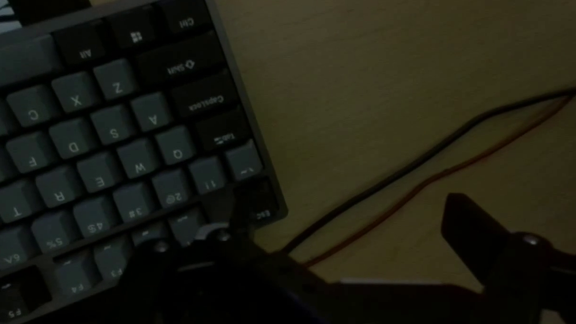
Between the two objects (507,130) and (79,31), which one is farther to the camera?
(507,130)

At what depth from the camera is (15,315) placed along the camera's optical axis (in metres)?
0.167

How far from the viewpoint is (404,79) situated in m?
0.222

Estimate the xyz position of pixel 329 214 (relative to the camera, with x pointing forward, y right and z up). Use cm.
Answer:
(22.8, 2.7, -3.5)

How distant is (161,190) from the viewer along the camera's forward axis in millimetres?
175

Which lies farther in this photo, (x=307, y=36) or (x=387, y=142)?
(x=387, y=142)

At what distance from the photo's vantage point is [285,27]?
200 millimetres

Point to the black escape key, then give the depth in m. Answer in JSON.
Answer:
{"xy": [264, 206], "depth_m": 0.190}

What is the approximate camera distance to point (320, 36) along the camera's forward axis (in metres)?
0.205

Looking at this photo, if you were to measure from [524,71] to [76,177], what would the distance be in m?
0.284

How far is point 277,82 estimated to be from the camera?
20.5 centimetres

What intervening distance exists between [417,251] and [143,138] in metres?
0.198

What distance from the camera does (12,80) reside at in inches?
6.14

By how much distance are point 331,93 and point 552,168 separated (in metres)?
0.185

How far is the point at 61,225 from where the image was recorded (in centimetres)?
16.6

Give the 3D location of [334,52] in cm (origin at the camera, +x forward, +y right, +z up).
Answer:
(20.9, 2.8, 6.6)

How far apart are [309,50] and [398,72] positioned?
0.194 feet

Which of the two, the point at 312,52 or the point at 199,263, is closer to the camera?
the point at 199,263
